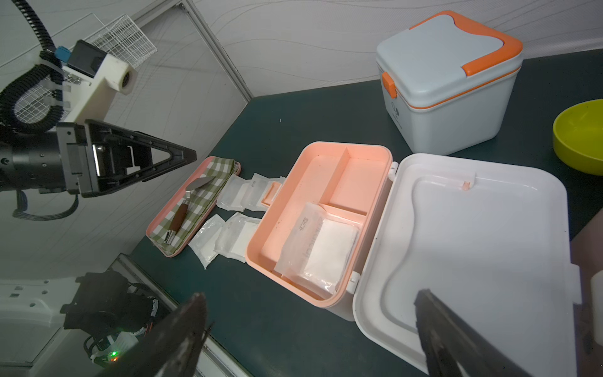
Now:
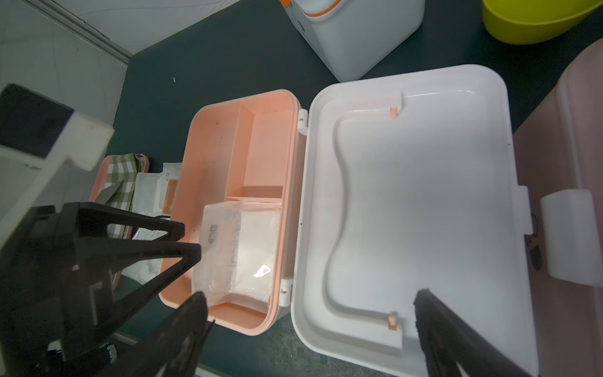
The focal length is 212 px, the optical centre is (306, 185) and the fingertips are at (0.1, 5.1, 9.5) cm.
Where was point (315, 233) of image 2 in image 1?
[383, 252]
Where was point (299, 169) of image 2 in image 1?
[382, 203]
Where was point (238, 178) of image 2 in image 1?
[328, 195]
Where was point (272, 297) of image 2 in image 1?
[341, 283]
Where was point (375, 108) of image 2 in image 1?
[452, 178]
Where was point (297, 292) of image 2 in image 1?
[361, 288]
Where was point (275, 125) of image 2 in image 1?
[366, 168]
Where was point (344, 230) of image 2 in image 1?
[408, 258]
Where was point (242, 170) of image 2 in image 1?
[332, 192]
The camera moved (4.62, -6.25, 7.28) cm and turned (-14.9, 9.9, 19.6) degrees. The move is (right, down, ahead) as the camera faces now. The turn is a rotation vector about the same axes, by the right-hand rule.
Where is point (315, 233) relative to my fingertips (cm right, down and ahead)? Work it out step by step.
In image 1: (383, 252)
Lens distortion: small
With the camera's turn undone = (383, 252) rotated by (14.9, -9.9, -19.6) degrees = (350, 173)
Parallax in y = 173 - 233 = -60 px
Pixels from centre = 173 - 185 = -12 px
Depth = (focal length × move down - pixels from centre × move ahead) / parallax = (212 × (-6.25) - (-12) × 7.28) / (-60) = (-1325 - (-87.36)) / (-60) = -1237.64 / (-60) = 20.6 cm
Right of the camera ≈ 0.9 cm
Down from the camera ≈ 4.4 cm
From the fingertips = (right, down, depth) - fingertips = (0.9, 4.4, 20.6) - (0.1, 5.1, 9.5) = (0.8, -0.7, 11.1) cm
Between the fingers? no
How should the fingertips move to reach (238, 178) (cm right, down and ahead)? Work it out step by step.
In image 1: (328, 195)
Lens distortion: small
With the camera's turn undone = (328, 195) rotated by (14.9, -9.9, -19.6) degrees = (284, 138)
Parallax in x = 284 - 238 = 46 px
Pixels from centre = 284 - 306 = -22 px
Depth = (focal length × move right - pixels from centre × move ahead) / parallax = (212 × 4.62 - (-22) × 7.28) / 46 = (979.44 - (-160.16)) / 46 = 1139.6 / 46 = 24.8 cm
Right of the camera = (x - centre x) × depth / focal length = (238 - 306) × 24.8 / 212 = -8.0 cm
Down from the camera = (y - centre y) × depth / focal length = (178 - 185) × 24.8 / 212 = -0.8 cm
From the fingertips = (right, down, depth) - fingertips = (-8.0, -0.8, 24.8) - (0.1, 5.1, 9.5) = (-8.1, -5.9, 15.3) cm
Between the fingers? no
